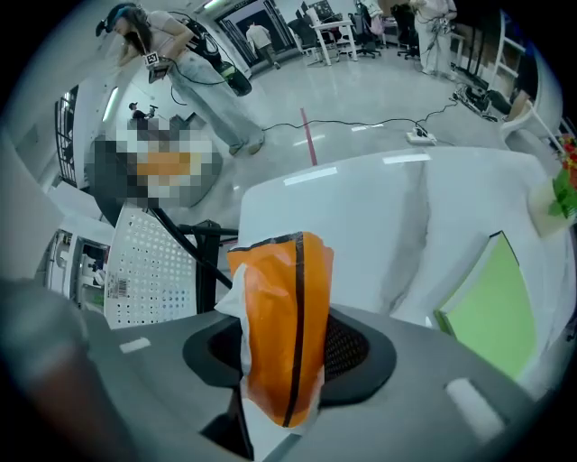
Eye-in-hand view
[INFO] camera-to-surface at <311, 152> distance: 82.2cm
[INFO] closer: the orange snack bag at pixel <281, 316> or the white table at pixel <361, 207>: The orange snack bag
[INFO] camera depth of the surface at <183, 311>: 24.6cm
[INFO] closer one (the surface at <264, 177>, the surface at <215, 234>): The surface at <215, 234>
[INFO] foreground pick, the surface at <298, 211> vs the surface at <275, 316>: The surface at <275, 316>
